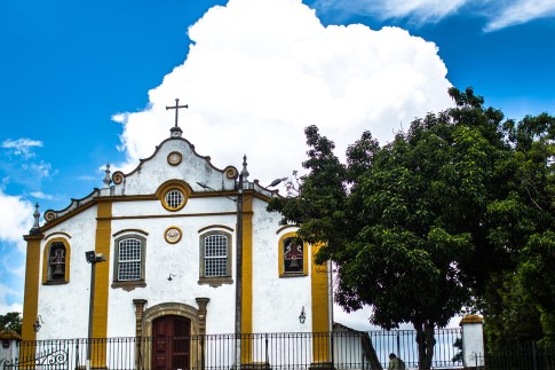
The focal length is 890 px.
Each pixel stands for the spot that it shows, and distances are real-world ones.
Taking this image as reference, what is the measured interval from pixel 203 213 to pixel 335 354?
7.05 meters

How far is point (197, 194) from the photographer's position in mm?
26068

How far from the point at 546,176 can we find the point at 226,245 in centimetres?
970

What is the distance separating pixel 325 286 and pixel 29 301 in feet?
28.5

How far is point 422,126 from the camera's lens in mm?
22034

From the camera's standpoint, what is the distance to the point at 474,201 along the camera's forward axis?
19218mm

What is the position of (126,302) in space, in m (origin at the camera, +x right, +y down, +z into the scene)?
(-4.29, 3.35, 25.37)

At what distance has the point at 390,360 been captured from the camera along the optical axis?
1654cm

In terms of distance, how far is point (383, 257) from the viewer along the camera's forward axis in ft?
61.9

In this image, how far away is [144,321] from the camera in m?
25.1

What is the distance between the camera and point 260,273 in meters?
25.1

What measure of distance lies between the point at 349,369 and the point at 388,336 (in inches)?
49.3

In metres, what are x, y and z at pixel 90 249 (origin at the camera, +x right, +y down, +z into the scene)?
(-5.44, 1.88, 26.14)

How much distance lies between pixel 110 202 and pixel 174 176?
2027 millimetres

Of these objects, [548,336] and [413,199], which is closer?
[413,199]

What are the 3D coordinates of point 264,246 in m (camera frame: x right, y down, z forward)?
(-0.35, 1.76, 25.31)

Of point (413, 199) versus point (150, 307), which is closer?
point (413, 199)

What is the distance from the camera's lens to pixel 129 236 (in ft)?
85.7

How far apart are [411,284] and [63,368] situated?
760 centimetres

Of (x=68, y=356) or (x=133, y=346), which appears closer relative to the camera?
(x=68, y=356)

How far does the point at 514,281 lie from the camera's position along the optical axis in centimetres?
2245
